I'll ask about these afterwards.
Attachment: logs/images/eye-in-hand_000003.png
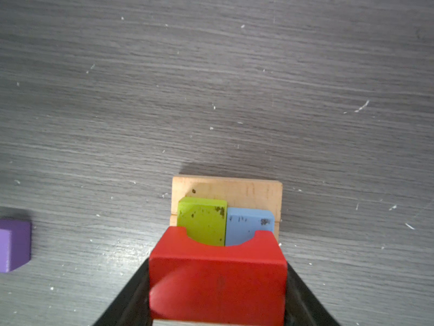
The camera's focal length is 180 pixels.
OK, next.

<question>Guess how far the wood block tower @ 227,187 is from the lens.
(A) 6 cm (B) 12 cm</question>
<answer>(B) 12 cm</answer>
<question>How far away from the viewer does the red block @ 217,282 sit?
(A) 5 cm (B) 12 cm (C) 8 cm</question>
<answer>(C) 8 cm</answer>
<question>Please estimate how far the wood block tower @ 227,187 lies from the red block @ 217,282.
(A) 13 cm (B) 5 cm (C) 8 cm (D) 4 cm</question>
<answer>(B) 5 cm</answer>
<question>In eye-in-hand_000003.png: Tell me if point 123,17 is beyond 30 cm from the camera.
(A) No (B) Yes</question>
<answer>(A) No</answer>
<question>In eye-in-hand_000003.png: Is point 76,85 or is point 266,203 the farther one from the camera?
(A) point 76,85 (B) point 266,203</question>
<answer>(A) point 76,85</answer>
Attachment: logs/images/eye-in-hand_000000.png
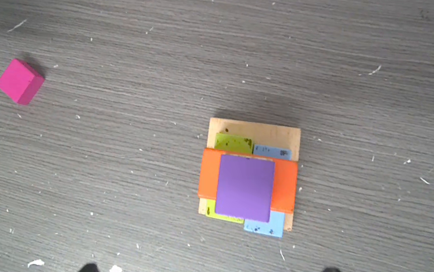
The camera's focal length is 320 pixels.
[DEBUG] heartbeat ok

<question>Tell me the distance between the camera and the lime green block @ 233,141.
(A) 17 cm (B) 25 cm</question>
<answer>(B) 25 cm</answer>
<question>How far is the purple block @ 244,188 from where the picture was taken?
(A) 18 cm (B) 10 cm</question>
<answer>(A) 18 cm</answer>
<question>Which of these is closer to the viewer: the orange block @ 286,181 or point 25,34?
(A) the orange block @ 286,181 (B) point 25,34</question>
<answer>(A) the orange block @ 286,181</answer>
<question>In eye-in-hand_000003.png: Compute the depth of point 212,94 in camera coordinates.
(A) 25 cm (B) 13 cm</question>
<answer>(B) 13 cm</answer>
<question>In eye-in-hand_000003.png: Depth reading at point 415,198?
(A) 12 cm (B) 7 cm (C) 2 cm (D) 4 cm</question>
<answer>(A) 12 cm</answer>
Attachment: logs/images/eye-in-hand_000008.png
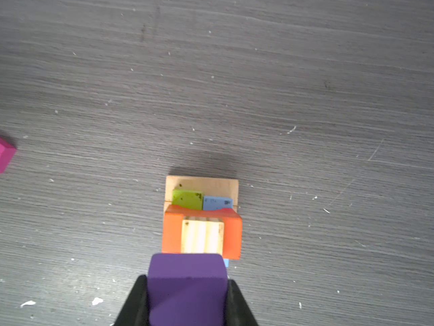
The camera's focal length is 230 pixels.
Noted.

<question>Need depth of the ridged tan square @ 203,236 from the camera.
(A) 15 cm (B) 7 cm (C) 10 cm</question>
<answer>(A) 15 cm</answer>
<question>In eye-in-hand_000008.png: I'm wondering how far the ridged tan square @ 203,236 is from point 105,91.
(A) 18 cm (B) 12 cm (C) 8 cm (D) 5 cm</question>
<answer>(A) 18 cm</answer>
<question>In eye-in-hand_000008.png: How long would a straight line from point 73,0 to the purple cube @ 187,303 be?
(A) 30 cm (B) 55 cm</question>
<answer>(A) 30 cm</answer>
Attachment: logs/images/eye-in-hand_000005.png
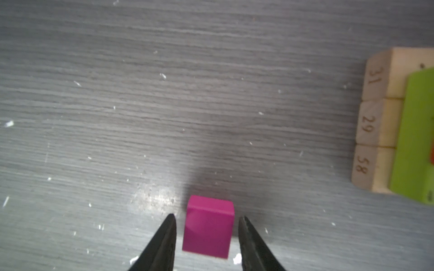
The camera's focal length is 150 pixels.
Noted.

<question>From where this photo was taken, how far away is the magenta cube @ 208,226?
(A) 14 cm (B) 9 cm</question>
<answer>(B) 9 cm</answer>
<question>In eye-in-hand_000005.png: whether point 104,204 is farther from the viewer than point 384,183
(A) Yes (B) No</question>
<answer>(A) Yes</answer>
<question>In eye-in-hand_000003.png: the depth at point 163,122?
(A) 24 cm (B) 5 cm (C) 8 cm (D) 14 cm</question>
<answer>(D) 14 cm</answer>
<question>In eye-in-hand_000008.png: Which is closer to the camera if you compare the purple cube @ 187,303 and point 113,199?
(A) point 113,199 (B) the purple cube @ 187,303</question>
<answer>(B) the purple cube @ 187,303</answer>
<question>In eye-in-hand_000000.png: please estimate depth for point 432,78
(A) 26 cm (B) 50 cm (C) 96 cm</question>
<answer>(A) 26 cm</answer>
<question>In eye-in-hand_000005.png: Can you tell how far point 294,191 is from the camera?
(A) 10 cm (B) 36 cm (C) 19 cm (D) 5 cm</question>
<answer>(A) 10 cm</answer>
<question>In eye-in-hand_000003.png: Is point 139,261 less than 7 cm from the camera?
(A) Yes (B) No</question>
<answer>(B) No</answer>
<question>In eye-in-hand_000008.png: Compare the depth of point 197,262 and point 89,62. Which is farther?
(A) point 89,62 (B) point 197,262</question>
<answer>(A) point 89,62</answer>
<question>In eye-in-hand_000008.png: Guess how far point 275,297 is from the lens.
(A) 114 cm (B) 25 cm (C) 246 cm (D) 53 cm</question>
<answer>(B) 25 cm</answer>
